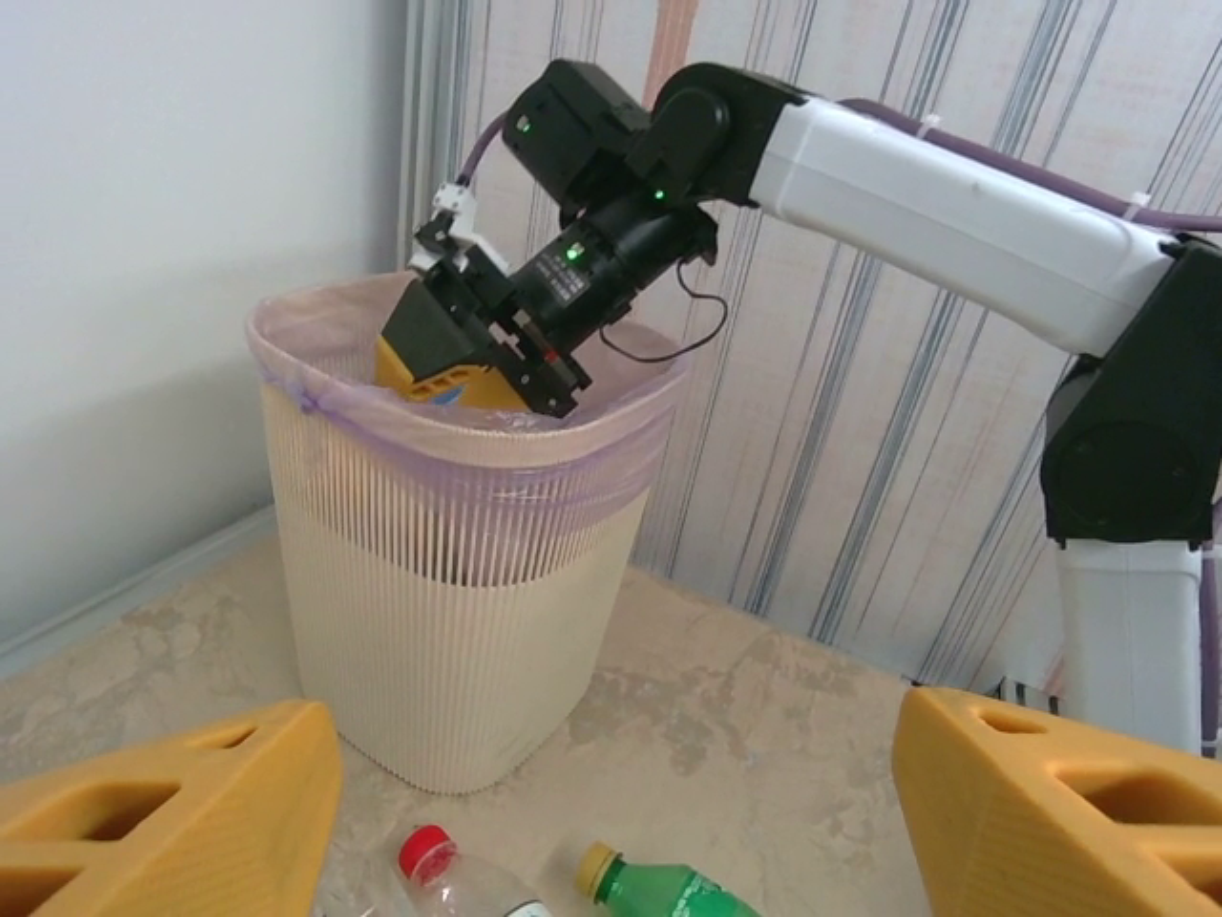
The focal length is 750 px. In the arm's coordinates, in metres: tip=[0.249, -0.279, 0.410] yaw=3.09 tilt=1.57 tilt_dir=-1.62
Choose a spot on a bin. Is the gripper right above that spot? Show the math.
Bin: at (455, 539)
Going straight down, the gripper lands: below the image
Error right in the image ≈ -0.061 m
Error up in the image ≈ 0.270 m
Image right, in the arm's axes = (cos(yaw), sin(yaw)) = (cos(3.09), sin(3.09)) = (-0.999, 0.052)
Image up, in the arm's axes = (-sin(yaw), cos(yaw)) = (-0.052, -0.999)
Move = error right · image right + error up · image up = -0.061 · (-0.999, 0.052) + 0.270 · (-0.052, -0.999) = (0.047, -0.273) m
New position = tip + move = (0.249, -0.279) + (0.047, -0.273) = (0.296, -0.552) m
Length of the move = √(0.047² + (-0.273)²) = 0.277 m
Lined up (within 0.02 m)? 0.277 ≥ 0.02, so no
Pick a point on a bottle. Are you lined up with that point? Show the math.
Bottle: at (451, 883)
Going straight down, the gripper lands: below the image
Error right in the image ≈ -0.041 m
Error up in the image ≈ 0.225 m
Image right, in the arm's axes = (cos(yaw), sin(yaw)) = (cos(3.09), sin(3.09)) = (-0.999, 0.052)
Image up, in the arm's axes = (-sin(yaw), cos(yaw)) = (-0.052, -0.999)
Move = error right · image right + error up · image up = -0.041 · (-0.999, 0.052) + 0.225 · (-0.052, -0.999) = (0.029, -0.227) m
New position = tip + move = (0.249, -0.279) + (0.029, -0.227) = (0.278, -0.506) m
Length of the move = √(0.029² + (-0.227)²) = 0.229 m
Lined up (within 0.02 m)? 0.229 ≥ 0.02, so no
